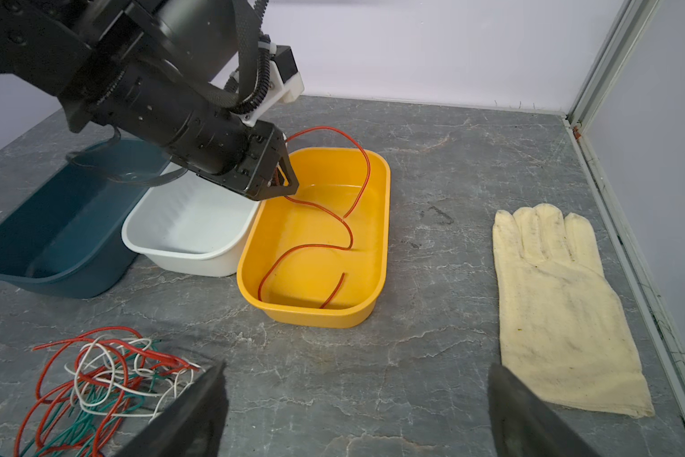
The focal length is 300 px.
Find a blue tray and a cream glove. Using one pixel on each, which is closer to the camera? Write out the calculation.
Blue tray: at (56, 249), depth ≈ 44.0 cm
Cream glove: at (568, 347), depth ≈ 32.2 cm
Depths: 32.2 < 44.0
Closer: cream glove
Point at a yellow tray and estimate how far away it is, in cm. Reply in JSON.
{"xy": [329, 169], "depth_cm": 47.5}
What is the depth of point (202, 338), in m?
0.352
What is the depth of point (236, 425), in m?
0.297
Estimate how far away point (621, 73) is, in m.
0.525
